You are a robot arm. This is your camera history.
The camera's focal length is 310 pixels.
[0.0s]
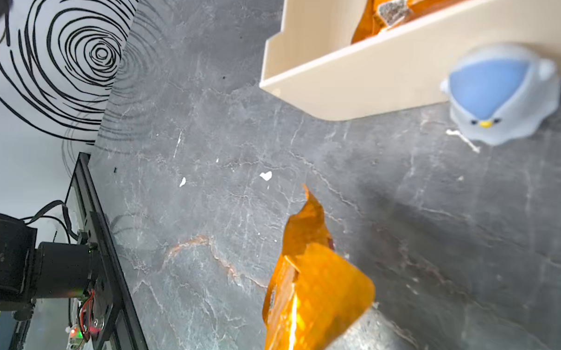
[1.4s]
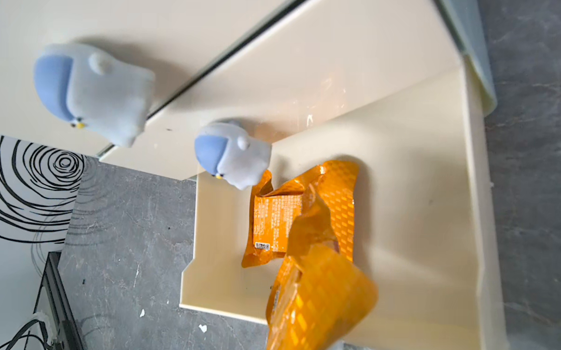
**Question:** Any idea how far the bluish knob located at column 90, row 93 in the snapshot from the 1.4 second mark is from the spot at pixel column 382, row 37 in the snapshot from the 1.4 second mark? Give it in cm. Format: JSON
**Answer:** {"answer_cm": 8.3}

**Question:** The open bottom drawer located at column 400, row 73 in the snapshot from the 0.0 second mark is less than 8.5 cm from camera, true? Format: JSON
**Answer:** {"answer": false}

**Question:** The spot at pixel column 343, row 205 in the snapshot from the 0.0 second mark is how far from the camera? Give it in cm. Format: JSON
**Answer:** {"answer_cm": 15.8}

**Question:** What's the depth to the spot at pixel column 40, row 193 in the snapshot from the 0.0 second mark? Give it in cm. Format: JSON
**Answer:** {"answer_cm": 61.7}

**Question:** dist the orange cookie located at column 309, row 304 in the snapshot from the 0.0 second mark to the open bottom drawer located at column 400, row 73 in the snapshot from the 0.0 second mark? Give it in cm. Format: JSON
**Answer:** {"answer_cm": 8.6}

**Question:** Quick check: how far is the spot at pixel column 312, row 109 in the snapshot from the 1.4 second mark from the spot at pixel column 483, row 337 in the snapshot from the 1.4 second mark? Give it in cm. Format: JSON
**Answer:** {"answer_cm": 9.1}

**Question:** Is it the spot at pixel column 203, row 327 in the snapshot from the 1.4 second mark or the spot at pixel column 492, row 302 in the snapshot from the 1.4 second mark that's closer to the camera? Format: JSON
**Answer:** {"answer": "spot at pixel column 492, row 302 in the snapshot from the 1.4 second mark"}

